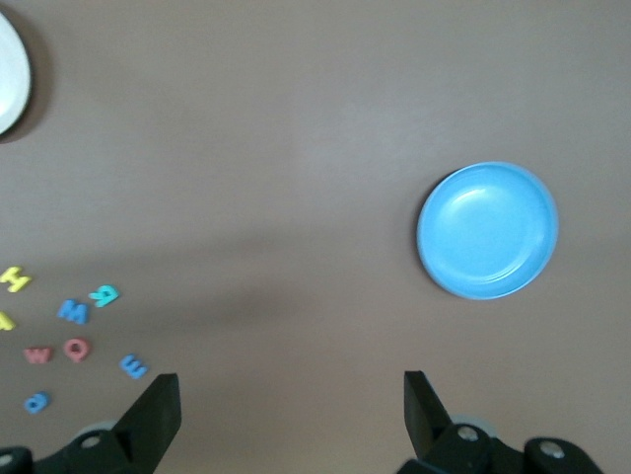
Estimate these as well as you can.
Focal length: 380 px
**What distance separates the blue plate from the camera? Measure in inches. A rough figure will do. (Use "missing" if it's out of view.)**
About 22in

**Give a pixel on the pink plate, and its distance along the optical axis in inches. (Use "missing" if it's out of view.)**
missing

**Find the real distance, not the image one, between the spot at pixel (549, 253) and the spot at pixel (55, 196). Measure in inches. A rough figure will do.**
About 28in

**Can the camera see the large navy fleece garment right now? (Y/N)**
N

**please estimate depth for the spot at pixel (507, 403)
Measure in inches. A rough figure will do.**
About 24in

